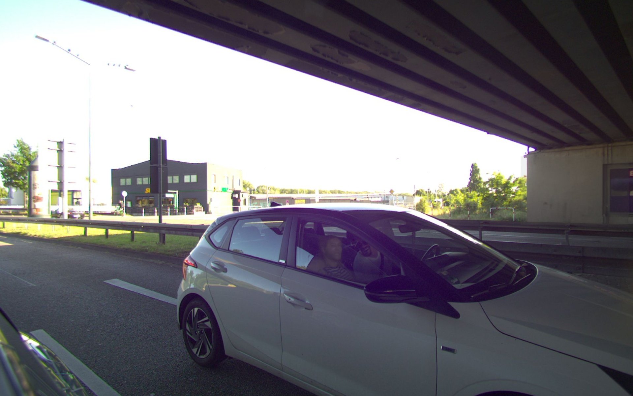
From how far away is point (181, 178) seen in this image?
4896 centimetres

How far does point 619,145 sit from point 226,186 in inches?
1826

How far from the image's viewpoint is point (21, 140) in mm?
43297

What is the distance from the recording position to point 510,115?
13820mm

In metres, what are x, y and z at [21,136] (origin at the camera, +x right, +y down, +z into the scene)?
(-38.08, -7.65, 43.20)

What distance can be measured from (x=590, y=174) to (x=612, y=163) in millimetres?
1093

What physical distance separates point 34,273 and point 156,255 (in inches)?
98.4

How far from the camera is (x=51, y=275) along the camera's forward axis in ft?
23.1

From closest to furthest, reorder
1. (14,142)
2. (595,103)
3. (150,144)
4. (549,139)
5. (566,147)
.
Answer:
(150,144), (595,103), (549,139), (566,147), (14,142)

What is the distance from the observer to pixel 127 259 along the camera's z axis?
8913 mm

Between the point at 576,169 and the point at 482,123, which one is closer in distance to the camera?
the point at 482,123

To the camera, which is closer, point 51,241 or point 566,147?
point 51,241

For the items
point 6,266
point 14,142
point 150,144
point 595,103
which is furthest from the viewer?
point 14,142

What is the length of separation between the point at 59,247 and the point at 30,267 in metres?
4.29

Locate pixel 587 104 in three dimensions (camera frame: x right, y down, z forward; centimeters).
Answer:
(1054, -341, 1254)

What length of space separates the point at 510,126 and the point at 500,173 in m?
37.3

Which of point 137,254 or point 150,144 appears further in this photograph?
point 150,144

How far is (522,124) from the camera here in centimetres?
1677

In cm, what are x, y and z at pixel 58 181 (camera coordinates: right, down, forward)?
(-1607, -98, 2088)

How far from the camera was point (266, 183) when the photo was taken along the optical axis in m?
78.2

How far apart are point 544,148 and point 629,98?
10382 mm

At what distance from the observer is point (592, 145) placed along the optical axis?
2335 cm

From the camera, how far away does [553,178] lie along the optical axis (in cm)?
2051
